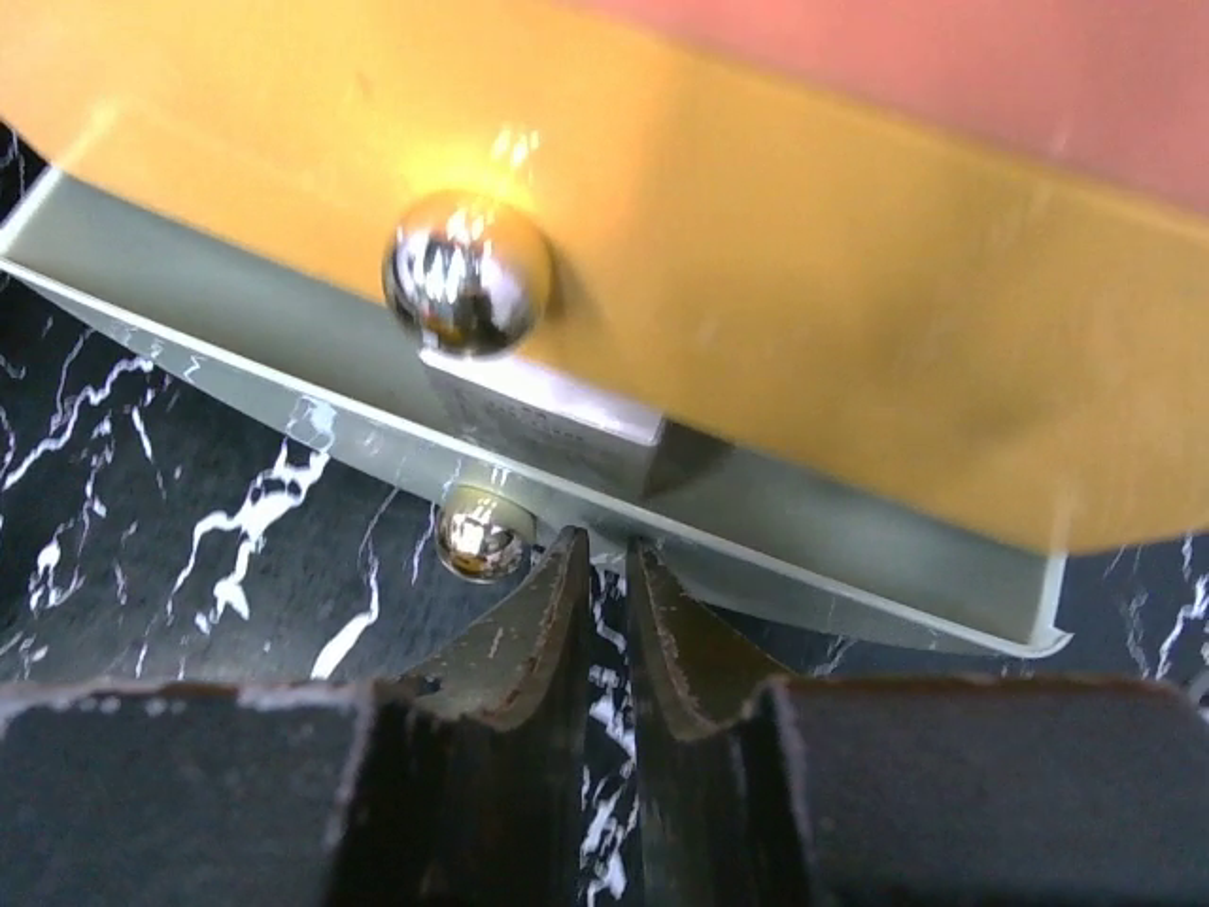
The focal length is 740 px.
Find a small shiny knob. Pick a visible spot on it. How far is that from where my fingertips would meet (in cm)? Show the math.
Where the fingertips would meet: at (603, 558), depth ≈ 14.9 cm
Small shiny knob: at (467, 263), depth ≈ 9.1 cm
Ahead = object depth - fingertip depth = 9.1 - 14.9 = -5.8 cm
Right of the fingertips ≈ -1.6 cm
Down from the fingertips ≈ -4.4 cm
Straight-line distance = sqrt(ahead^2 + right^2 + down^2) = sqrt((-5.8)^2 + (-1.6)^2 + (-4.4)^2) = 7.5 cm
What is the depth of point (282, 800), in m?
0.03
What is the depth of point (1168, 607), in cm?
22.7
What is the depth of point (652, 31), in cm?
6.5
